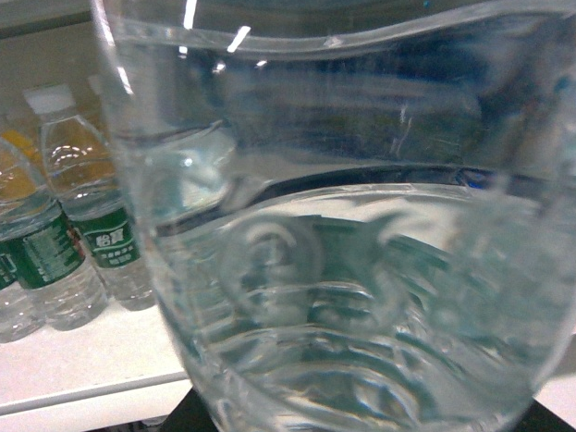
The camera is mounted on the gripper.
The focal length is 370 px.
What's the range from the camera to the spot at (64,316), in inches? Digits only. 14.6
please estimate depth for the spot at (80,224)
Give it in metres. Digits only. 0.332
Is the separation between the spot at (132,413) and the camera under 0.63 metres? yes
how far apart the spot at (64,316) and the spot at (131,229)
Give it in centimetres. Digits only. 12.0
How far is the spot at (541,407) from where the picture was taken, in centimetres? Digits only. 7.2
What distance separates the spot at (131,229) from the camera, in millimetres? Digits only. 347
